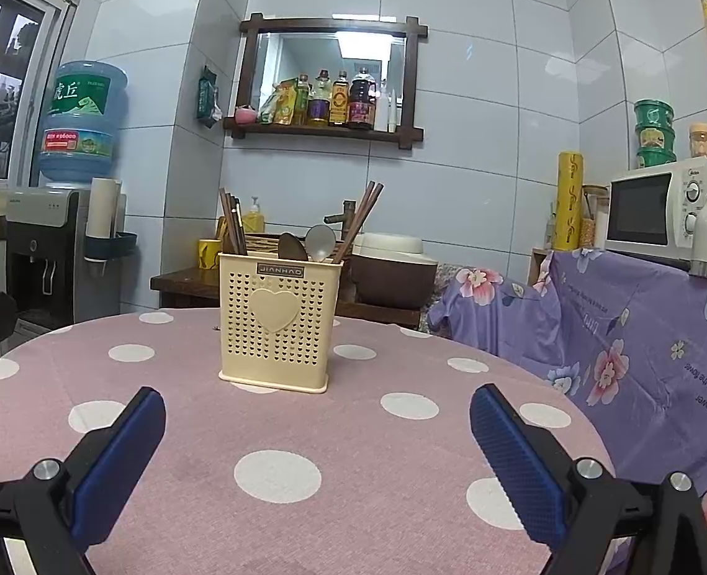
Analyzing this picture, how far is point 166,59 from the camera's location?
0.998 meters

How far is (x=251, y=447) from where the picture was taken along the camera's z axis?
12.14 inches

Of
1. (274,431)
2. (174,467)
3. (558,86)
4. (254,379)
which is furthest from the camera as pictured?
(558,86)

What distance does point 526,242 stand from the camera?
1.423 metres

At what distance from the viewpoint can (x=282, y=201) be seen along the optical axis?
1.455 meters

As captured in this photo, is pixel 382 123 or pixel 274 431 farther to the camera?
pixel 382 123

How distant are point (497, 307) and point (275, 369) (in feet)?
2.293

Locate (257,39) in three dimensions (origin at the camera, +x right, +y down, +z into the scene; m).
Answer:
(-0.384, -1.059, 1.341)

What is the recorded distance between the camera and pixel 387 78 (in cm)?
137.0

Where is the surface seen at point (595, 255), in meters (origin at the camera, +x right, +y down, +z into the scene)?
(0.704, -0.087, 0.942)

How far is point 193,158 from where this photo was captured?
1206mm

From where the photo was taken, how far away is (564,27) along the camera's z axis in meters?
1.250

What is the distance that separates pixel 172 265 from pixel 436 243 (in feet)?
3.166

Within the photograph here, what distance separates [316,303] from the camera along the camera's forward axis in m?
0.425

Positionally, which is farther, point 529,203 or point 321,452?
point 529,203

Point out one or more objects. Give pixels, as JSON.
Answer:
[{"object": "purple flowered cloth", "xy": [691, 351]}, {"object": "microwave", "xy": [653, 211]}]

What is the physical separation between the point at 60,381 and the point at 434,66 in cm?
156.9

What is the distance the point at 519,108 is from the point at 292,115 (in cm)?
92.3
